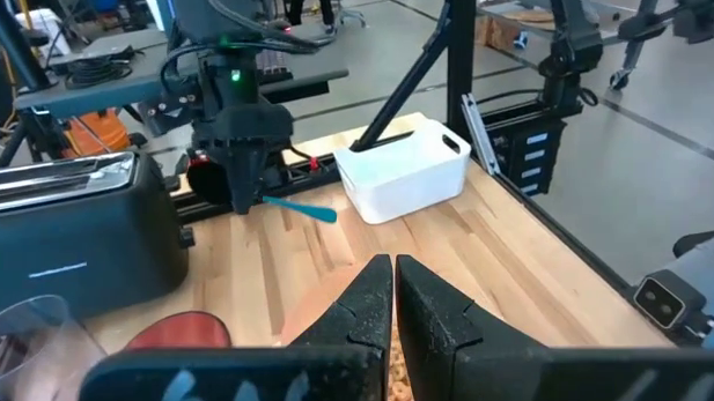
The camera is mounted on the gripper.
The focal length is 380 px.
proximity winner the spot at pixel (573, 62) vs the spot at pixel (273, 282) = spot at pixel (273, 282)
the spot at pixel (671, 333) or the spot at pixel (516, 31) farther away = spot at pixel (516, 31)
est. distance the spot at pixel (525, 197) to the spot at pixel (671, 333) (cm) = 25.9
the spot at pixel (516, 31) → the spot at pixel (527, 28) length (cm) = 50.2
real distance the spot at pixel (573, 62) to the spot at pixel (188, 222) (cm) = 73.8
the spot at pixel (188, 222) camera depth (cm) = 65.0
